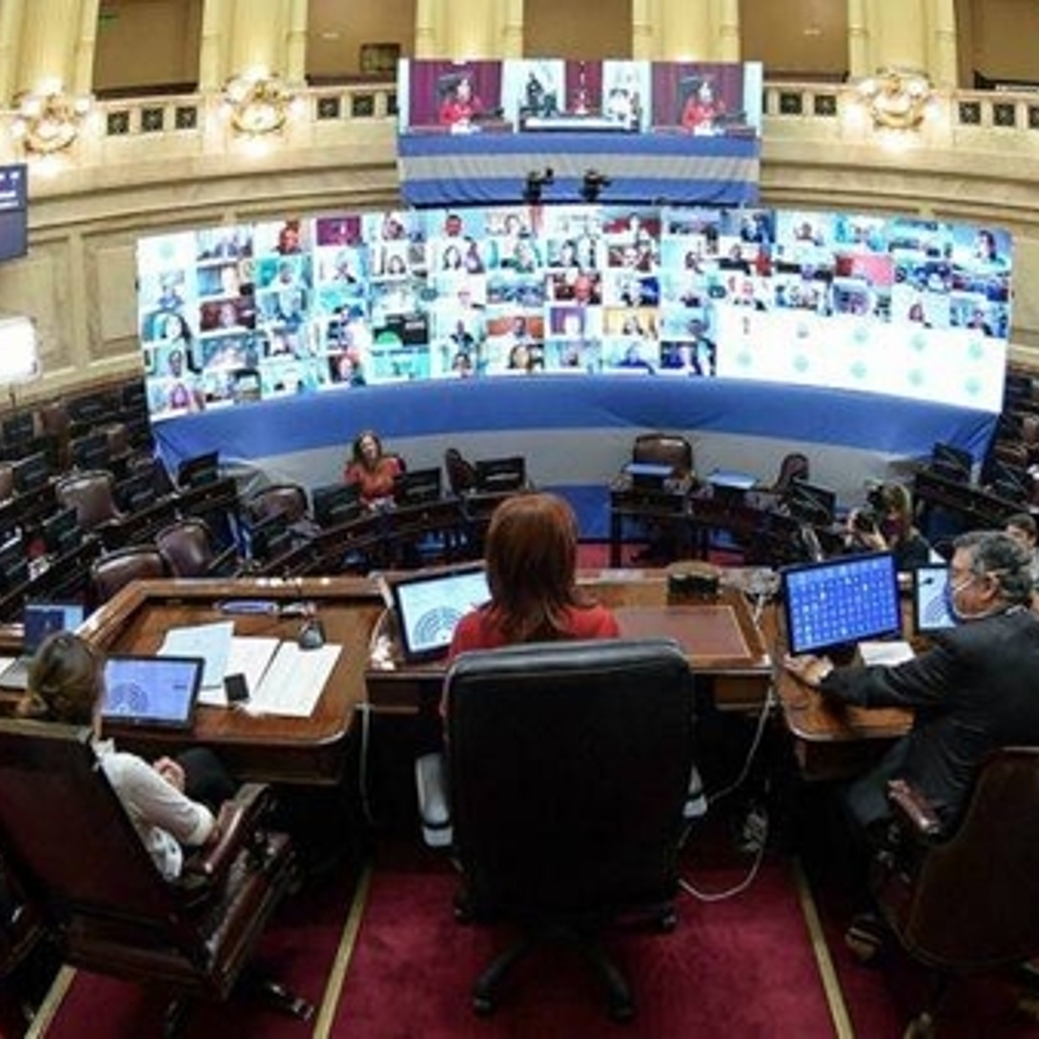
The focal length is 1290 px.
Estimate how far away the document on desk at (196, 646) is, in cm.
417.2
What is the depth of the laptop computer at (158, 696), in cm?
379.3
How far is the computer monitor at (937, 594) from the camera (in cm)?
458.6
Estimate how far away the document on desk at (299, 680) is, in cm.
402.0
